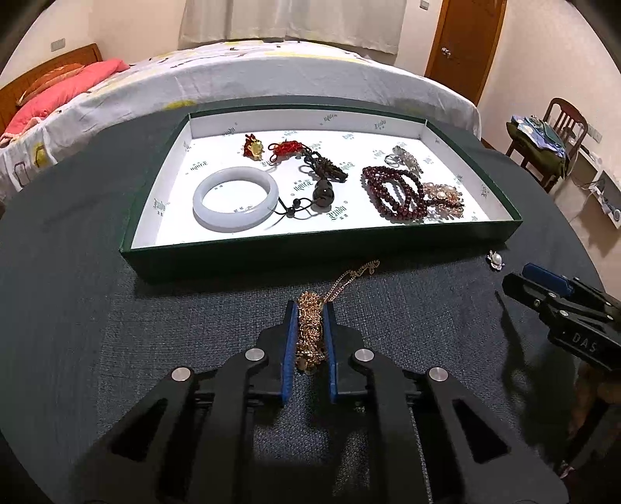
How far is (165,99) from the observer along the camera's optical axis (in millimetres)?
389

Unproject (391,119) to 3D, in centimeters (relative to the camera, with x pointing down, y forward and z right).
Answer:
(-18.1, 28.3, 11.1)

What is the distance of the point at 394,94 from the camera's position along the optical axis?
473 mm

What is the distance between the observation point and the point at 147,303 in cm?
12.2

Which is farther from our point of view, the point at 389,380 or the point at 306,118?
the point at 306,118

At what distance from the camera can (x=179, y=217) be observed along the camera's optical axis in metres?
0.166

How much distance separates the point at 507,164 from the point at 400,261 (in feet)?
1.434

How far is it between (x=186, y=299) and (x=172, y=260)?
2.7 cm

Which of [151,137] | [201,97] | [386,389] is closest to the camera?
[386,389]

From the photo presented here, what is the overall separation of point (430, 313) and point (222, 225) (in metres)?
0.152

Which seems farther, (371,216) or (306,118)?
(306,118)

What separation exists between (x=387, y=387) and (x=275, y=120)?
0.947ft

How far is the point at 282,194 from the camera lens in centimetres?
19.1

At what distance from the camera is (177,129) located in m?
0.201

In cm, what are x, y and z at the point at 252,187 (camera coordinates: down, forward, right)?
(-5.4, 19.5, -4.9)

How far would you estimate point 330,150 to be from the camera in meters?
0.249

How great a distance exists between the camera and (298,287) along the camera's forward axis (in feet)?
0.469

